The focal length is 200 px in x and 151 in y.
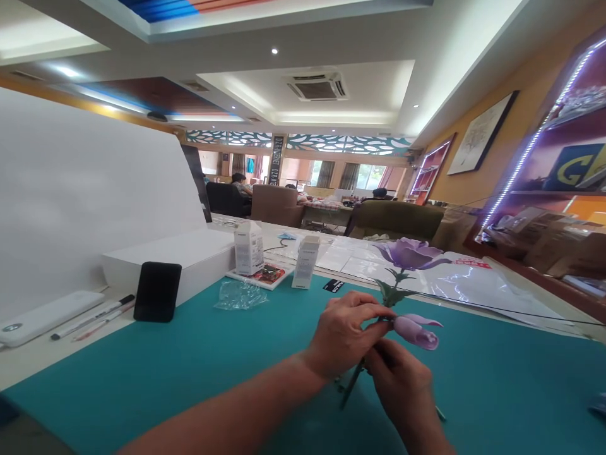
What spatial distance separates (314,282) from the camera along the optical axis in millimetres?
679

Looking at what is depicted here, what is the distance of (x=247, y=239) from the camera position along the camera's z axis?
62.3cm

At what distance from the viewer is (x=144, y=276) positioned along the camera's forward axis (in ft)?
1.431

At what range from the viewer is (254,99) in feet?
16.329

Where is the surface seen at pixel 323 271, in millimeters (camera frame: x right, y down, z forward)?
(78, 229, 774)

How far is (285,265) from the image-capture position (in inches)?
30.54

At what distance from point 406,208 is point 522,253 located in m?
0.984

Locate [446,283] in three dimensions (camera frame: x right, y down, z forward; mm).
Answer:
(645, 334, 896)

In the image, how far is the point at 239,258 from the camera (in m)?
0.645

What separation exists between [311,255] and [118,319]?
48.9 cm

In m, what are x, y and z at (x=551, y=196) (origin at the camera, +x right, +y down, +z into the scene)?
(1.562, -0.259, 1.260)

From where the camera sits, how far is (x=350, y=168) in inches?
299.45

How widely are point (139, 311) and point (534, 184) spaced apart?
6.894ft

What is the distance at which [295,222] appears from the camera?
3554mm

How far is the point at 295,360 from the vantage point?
9.23 inches

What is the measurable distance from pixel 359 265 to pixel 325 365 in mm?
718
